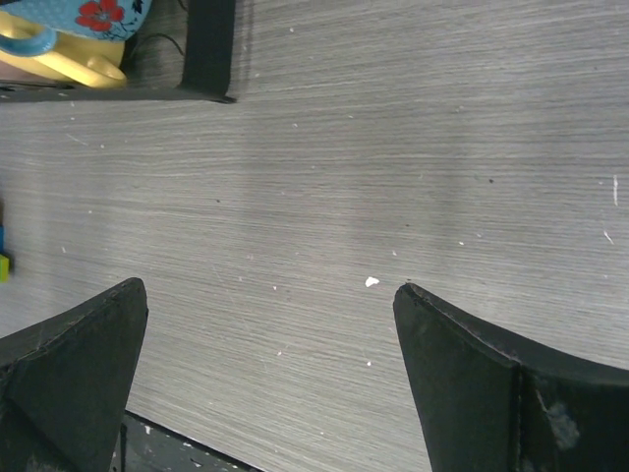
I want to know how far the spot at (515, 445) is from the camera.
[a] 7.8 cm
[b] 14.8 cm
[a]
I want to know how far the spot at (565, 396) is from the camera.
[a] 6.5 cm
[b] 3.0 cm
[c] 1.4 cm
[a]
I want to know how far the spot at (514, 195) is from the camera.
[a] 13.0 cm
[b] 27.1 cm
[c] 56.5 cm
[b]
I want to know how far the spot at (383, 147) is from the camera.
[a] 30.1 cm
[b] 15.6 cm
[a]
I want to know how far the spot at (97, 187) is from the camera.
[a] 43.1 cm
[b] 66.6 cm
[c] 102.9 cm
[a]
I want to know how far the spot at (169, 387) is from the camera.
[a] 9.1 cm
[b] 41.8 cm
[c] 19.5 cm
[b]
